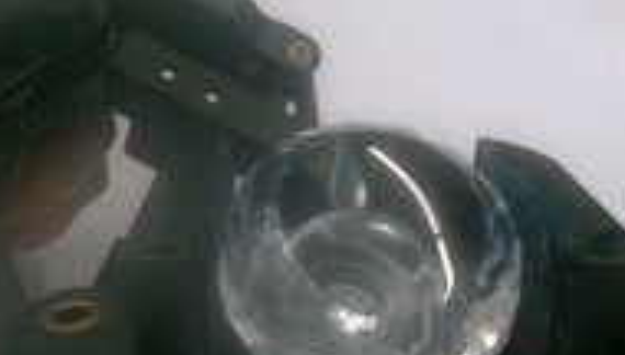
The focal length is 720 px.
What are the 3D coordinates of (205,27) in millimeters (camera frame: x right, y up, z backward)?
(-23, 31, -150)

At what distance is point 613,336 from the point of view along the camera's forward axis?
7.7cm

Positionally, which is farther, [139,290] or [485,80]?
[485,80]

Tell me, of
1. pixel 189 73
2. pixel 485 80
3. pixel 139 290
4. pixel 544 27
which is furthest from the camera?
pixel 544 27

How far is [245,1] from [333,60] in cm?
20.5

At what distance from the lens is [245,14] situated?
0.487ft

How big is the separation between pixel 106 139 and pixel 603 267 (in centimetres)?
13.1

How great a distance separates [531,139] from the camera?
31.5 cm

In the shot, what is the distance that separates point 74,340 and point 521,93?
0.995ft

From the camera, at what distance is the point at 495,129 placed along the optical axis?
12.55 inches

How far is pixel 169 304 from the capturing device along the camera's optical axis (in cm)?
7.4

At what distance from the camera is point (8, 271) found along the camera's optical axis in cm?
12.2

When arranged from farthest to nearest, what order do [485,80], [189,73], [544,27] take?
[544,27] > [485,80] > [189,73]

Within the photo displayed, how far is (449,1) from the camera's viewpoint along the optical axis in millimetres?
396

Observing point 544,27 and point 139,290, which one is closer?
point 139,290

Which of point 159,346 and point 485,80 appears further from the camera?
point 485,80

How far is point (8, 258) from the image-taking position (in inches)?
4.83

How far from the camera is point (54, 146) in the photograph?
16.3 centimetres

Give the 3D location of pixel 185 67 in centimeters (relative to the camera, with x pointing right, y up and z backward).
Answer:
(-2.6, 2.2, -14.4)

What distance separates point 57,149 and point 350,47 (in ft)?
0.717

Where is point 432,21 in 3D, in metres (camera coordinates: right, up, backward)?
(0.063, 0.083, -0.381)

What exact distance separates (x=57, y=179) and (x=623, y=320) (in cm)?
13.1
